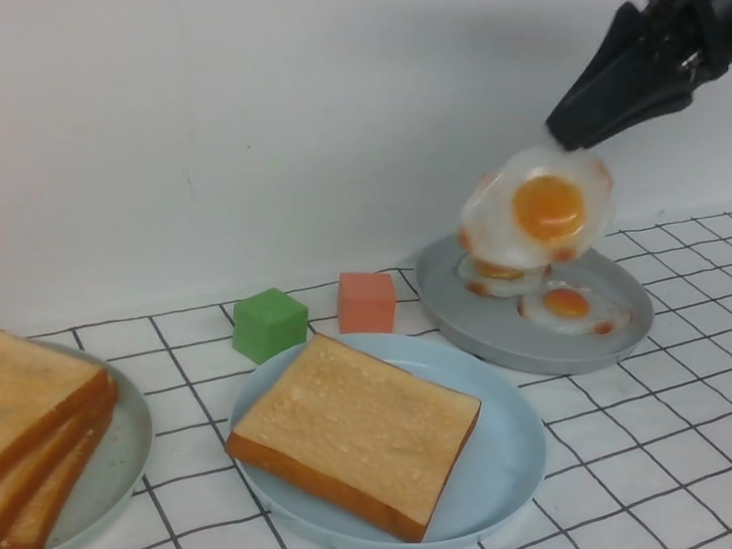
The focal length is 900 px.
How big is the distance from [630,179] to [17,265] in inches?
20.78

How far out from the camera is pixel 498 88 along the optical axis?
697 mm

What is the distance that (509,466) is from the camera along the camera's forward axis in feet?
1.83

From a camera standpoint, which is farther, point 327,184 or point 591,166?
point 327,184

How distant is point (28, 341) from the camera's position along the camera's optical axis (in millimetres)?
521

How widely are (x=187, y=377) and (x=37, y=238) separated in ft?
0.41

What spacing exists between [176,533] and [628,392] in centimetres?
34.6

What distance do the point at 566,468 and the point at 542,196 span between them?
186 mm

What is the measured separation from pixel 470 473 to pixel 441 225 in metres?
0.25

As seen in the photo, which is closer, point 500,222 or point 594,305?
point 500,222

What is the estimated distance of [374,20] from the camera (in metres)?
0.62

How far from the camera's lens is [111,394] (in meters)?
0.53

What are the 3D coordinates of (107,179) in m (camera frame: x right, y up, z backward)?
(-0.160, 0.059, -0.589)

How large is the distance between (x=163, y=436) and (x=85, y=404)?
0.06 m

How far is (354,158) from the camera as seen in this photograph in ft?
2.19

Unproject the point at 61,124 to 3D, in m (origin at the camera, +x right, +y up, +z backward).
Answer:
(-0.177, 0.087, -0.559)

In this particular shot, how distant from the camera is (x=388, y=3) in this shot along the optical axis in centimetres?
61.4

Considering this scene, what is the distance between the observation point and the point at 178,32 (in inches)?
22.08

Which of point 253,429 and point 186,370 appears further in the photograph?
point 186,370

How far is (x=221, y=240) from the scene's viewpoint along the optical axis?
65.4cm

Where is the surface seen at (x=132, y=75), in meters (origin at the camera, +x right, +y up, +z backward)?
(-0.137, 0.117, -0.561)
